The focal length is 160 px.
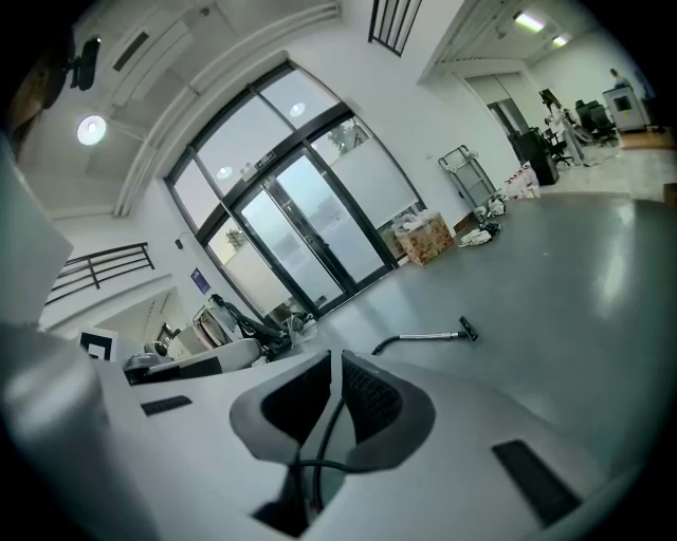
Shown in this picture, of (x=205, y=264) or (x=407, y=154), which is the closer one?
(x=407, y=154)

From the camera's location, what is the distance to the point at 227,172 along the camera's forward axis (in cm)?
212.5

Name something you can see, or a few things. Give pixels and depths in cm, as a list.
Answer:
- metal wand (428, 337): 104.9 cm
- floor nozzle (468, 329): 83.2 cm

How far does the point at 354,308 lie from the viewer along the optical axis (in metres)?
2.281

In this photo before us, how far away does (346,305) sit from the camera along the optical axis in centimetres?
253.9

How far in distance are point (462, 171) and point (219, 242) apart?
412.5cm

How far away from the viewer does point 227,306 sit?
226.6 centimetres

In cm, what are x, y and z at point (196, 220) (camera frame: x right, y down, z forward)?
(-262.3, -98.9, 233.0)

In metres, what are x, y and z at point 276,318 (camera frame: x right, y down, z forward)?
(-1.176, 0.863, 2.918)

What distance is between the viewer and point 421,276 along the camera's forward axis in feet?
6.009

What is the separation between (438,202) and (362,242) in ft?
4.293

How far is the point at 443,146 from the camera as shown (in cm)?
173.5

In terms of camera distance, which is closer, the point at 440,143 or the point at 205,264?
the point at 440,143

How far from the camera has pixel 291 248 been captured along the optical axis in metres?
2.482

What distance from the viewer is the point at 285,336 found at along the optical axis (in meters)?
2.594

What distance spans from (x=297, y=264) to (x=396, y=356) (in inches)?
77.55

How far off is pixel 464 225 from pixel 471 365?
2.185 meters
